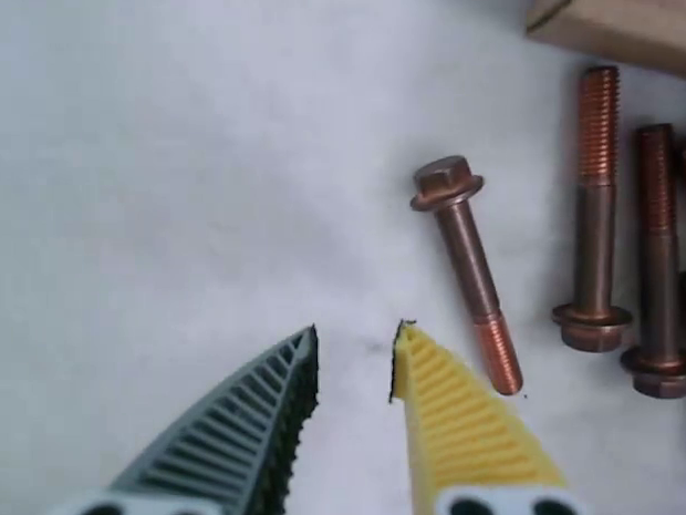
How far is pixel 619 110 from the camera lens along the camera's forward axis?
150 mm

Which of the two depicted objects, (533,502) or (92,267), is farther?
(92,267)

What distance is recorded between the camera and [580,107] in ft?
0.490

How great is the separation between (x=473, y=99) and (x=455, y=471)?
0.108 metres

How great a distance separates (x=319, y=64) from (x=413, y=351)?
0.292 ft

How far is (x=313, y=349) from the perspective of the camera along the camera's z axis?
0.123m

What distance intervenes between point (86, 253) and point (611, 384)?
18.6 cm

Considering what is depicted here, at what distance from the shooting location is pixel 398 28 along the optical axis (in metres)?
0.146

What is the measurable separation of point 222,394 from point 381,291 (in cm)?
7.6

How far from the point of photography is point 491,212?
6.27 inches

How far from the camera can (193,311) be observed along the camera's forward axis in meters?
0.171

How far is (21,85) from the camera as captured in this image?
0.156 metres

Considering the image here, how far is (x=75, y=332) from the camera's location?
175 millimetres

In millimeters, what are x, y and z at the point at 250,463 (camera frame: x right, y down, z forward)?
(-16, 35, 86)

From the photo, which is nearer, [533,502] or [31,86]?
[533,502]

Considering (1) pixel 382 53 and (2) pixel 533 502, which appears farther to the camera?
(1) pixel 382 53

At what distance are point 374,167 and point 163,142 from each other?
2.63 inches

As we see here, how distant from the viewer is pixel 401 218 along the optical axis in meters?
0.160

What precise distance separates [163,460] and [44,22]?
136 mm

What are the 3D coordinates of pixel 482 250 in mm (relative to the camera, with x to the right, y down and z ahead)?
(45, -2, 160)

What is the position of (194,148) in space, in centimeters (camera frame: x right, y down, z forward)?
(-4.7, -3.4, 15.8)
